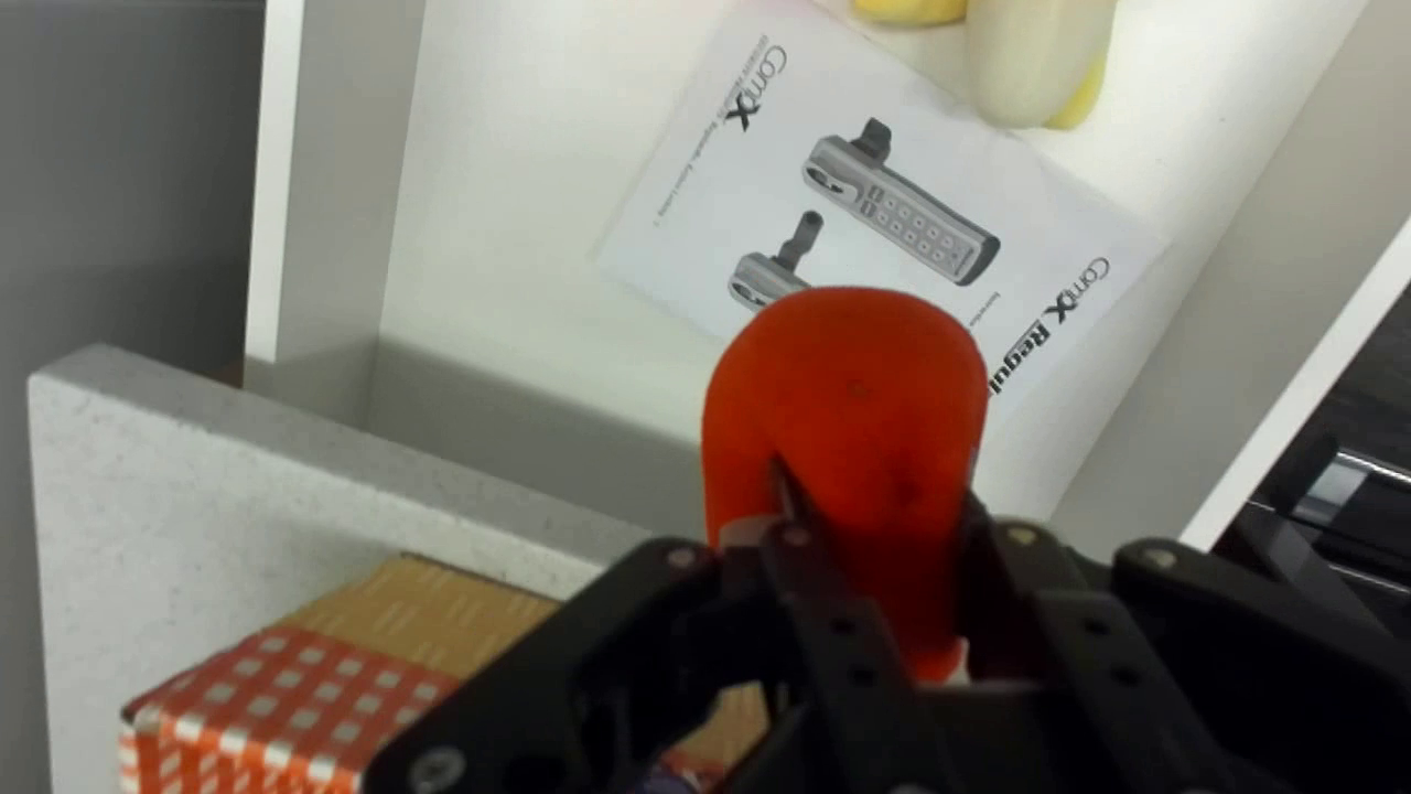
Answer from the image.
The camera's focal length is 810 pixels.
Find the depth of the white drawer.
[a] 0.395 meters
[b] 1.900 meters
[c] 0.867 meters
[a] 0.395 meters
